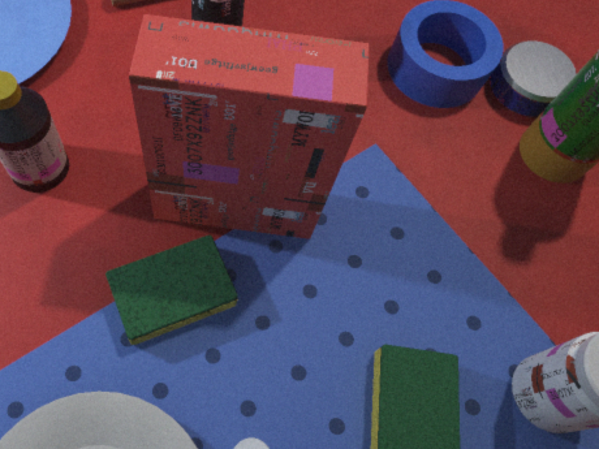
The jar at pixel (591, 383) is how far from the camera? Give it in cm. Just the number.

44.1

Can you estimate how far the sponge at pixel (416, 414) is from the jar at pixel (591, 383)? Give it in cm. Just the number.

13.2

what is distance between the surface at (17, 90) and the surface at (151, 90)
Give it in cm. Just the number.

15.5

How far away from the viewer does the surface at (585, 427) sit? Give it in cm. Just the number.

48.4

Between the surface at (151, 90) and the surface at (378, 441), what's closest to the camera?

surface at (151, 90)

